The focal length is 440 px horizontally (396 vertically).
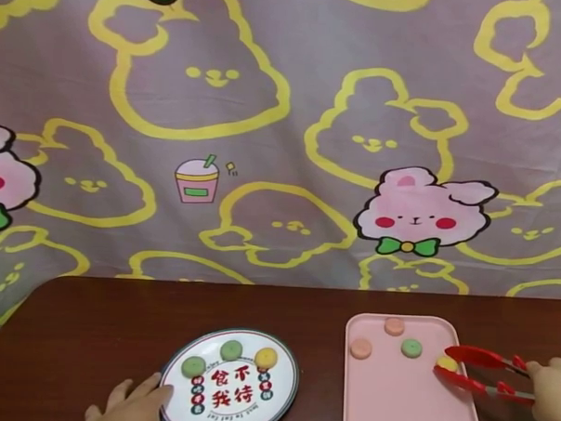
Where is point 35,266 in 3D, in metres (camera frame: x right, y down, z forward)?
(-0.377, 0.099, 0.771)

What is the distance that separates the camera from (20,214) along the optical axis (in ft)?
2.358

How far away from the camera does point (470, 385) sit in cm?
53.2

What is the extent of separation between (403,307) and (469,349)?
0.158m

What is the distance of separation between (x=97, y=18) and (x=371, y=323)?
54.7 centimetres

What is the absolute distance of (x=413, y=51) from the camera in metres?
0.455

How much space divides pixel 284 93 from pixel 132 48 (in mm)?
163

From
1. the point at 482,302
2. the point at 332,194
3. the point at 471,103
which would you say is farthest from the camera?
the point at 482,302

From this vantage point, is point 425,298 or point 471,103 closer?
point 471,103

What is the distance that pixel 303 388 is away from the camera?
1.910ft

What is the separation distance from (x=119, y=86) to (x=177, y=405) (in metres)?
0.429

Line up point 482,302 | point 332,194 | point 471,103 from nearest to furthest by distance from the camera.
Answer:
1. point 471,103
2. point 332,194
3. point 482,302

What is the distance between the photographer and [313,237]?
2.246 ft

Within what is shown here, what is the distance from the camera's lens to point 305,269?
0.733m

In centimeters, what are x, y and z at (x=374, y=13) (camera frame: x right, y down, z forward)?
(9.5, -21.9, 43.4)

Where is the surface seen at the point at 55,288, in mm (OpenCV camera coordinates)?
(-347, 137, 767)

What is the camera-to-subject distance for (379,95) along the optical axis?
500mm

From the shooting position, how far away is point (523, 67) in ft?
1.400

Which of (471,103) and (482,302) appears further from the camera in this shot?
(482,302)

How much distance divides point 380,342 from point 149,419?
0.320 metres

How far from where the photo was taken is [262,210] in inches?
26.08

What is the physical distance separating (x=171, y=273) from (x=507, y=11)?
2.107 feet
